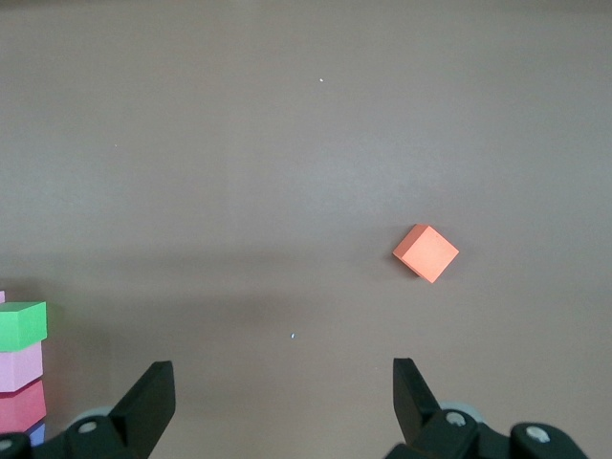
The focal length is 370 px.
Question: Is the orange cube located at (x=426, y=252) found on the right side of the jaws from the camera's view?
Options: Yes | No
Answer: Yes

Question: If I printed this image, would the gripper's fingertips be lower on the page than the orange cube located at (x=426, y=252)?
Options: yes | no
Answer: yes

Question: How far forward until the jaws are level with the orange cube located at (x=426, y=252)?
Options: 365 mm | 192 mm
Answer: 365 mm

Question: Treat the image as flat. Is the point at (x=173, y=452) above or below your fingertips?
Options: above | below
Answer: below

